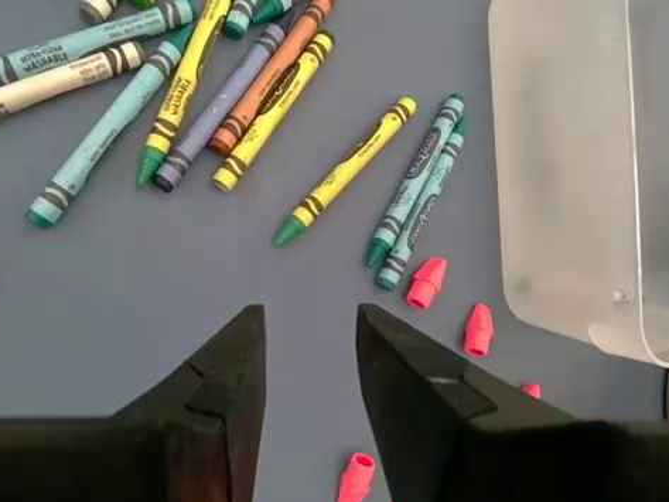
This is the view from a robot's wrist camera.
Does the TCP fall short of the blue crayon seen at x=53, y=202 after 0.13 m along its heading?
No.
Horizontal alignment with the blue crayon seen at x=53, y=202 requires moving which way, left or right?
left
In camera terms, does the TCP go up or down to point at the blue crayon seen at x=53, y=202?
up
